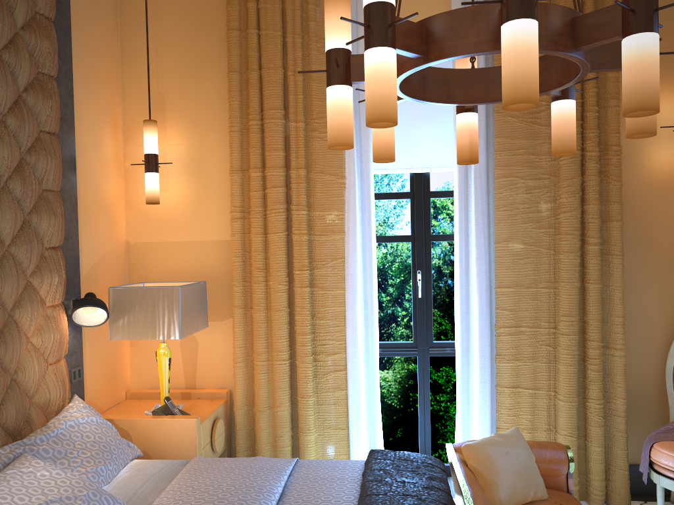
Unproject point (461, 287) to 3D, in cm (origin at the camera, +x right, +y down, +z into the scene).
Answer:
(79, 15, 369)

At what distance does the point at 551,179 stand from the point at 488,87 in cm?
161

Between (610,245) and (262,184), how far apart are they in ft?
7.10

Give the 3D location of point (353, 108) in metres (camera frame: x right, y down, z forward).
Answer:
(0.11, -0.98, 3.68)

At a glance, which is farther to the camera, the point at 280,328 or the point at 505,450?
the point at 280,328

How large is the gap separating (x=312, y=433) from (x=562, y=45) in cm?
277

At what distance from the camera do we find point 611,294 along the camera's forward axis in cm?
353

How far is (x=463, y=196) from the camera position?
3.67 metres

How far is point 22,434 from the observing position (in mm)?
2697

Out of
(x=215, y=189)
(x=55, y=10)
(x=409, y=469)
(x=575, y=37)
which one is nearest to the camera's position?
(x=575, y=37)

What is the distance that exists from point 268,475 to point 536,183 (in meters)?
2.31

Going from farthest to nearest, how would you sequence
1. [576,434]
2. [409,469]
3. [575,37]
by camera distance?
[576,434]
[409,469]
[575,37]

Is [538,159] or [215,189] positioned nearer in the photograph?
[538,159]

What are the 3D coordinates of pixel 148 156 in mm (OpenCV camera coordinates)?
(-1194, -684, 3695)

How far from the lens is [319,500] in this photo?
2447mm

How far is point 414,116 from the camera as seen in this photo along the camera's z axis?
13.1 feet

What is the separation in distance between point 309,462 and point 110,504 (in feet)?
3.19

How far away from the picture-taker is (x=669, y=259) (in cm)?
366

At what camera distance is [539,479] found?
9.05 feet

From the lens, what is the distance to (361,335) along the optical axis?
3714mm

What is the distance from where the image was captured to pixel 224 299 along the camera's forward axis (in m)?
3.93

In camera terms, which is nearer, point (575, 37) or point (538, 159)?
point (575, 37)

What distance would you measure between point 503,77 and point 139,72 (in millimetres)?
3171
